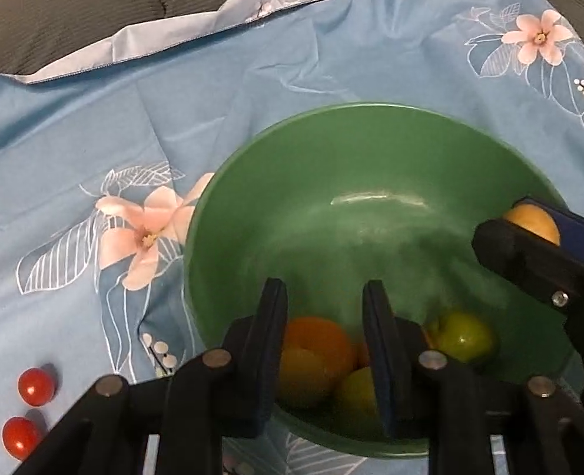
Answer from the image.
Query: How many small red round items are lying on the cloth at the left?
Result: Two.
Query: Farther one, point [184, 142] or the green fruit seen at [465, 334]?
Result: Point [184, 142].
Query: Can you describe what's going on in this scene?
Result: A dark gripper is reaching over a green bowl that holds several round, fruit-like items in orange and green tones. The bowl rests on a light blue cloth printed with peach flowers and white leaf outlines. A couple of small red round items lie on the cloth off to the left.
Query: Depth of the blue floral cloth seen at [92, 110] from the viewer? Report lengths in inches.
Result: 15.0 inches.
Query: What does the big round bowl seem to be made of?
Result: It seems to be made of smooth, slightly shiny plastic.
